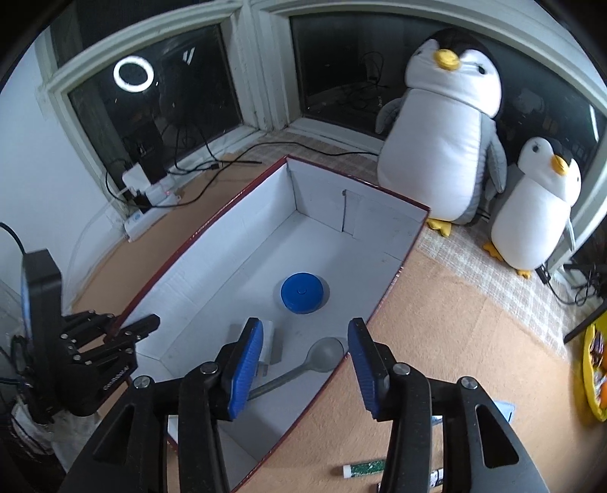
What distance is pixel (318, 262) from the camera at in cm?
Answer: About 30.7 centimeters
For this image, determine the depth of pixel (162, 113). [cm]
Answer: About 35.6 centimeters
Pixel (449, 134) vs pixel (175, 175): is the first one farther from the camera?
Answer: No
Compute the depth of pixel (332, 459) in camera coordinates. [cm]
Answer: About 17.6 centimeters
